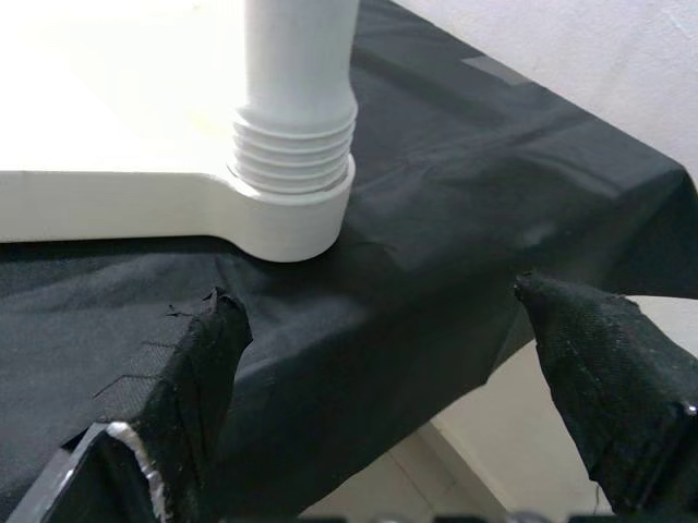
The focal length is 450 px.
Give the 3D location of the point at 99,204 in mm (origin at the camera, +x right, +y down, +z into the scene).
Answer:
(-88, -19, 152)

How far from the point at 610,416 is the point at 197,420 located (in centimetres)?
7.0

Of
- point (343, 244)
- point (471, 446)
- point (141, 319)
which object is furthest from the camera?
point (471, 446)

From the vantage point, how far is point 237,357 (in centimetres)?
10.1

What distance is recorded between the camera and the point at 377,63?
1.035ft

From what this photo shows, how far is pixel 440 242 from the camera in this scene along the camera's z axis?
0.186 m

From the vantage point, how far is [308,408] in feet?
0.510

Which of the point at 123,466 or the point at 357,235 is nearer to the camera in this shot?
the point at 123,466

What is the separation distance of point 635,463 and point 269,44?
0.415 ft

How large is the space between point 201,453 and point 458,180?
7.03 inches

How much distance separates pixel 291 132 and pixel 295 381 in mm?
81

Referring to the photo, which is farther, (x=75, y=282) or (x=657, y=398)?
(x=75, y=282)

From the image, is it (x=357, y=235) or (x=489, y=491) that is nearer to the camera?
(x=357, y=235)

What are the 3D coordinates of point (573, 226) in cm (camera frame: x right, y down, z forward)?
(11.6, -1.8, 23.0)

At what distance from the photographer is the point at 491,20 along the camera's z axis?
1.467ft

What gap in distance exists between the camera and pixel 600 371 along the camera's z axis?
2.95 inches

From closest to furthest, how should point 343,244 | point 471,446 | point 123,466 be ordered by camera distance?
point 123,466 < point 343,244 < point 471,446

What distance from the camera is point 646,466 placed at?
64 mm

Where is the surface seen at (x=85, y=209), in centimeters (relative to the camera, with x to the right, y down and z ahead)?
(-9.3, -1.7, 15.2)

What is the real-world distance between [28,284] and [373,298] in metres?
0.113

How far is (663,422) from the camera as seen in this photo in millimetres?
61

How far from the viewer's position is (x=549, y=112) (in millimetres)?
323

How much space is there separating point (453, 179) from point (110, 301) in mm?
160
